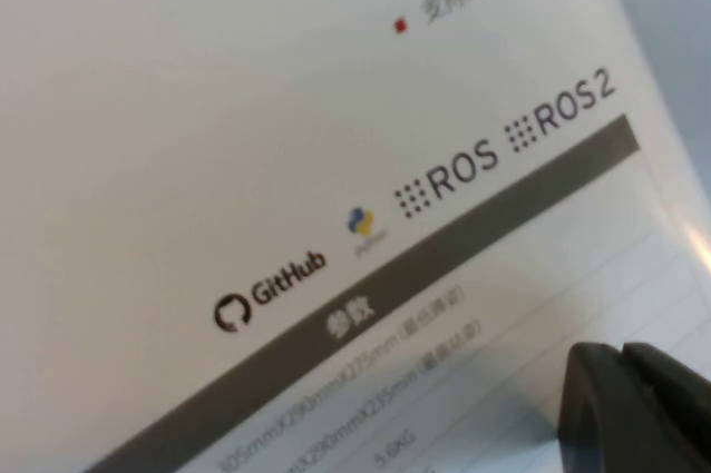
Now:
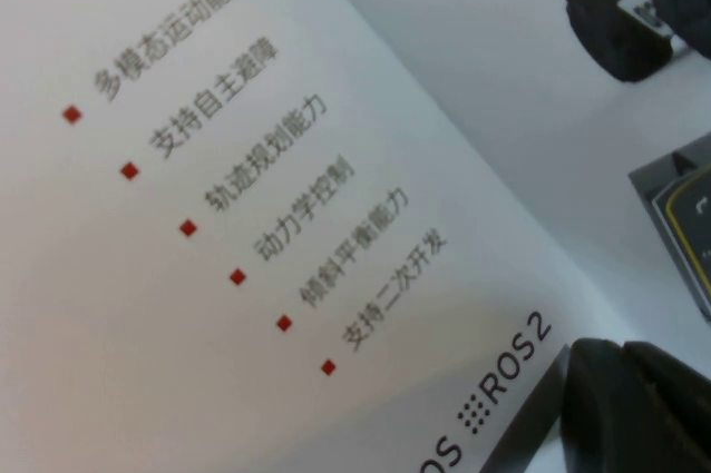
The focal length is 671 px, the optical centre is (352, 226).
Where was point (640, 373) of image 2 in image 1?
on the gripper
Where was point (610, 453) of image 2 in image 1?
on the gripper
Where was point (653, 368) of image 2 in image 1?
on the gripper
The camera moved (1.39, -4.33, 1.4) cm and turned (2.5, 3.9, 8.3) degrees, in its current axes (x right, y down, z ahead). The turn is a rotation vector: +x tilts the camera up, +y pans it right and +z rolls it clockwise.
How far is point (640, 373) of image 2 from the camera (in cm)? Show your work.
Match in image 1: it moves with the camera, so can't triangulate
Estimated depth ~ 10.2 cm
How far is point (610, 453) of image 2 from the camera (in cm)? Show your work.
Match in image 1: it moves with the camera, so can't triangulate
Estimated depth ~ 8.7 cm
